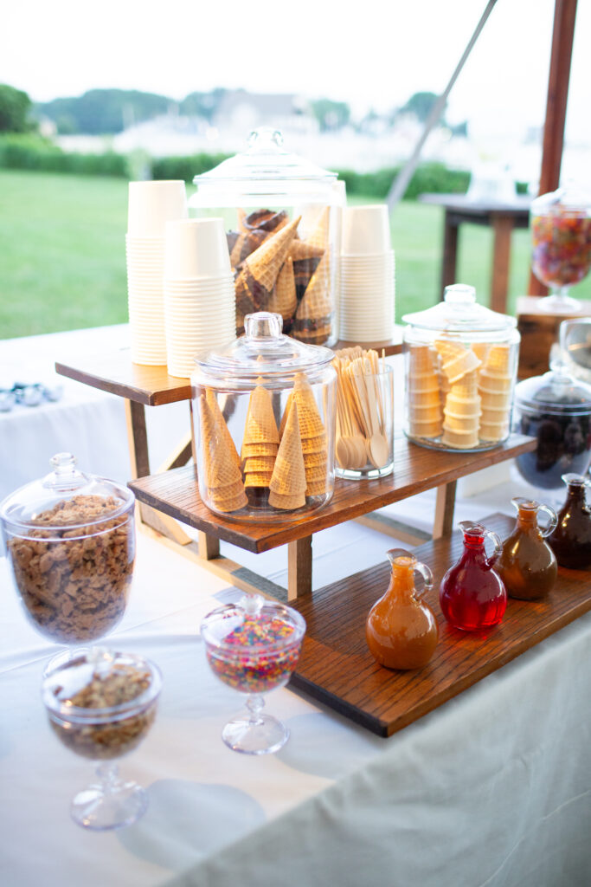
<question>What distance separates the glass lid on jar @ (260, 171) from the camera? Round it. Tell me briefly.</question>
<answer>The distance from the camera to the glass lid on jar @ (260, 171) is 1.6 m.</answer>
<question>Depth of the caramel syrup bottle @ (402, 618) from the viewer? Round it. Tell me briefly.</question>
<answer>The estimated depth of the caramel syrup bottle @ (402, 618) from the camera is 1.3 m.</answer>
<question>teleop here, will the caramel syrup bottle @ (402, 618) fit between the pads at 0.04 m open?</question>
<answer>Nope.</answer>
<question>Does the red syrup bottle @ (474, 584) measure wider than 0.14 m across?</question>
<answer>Nope.</answer>
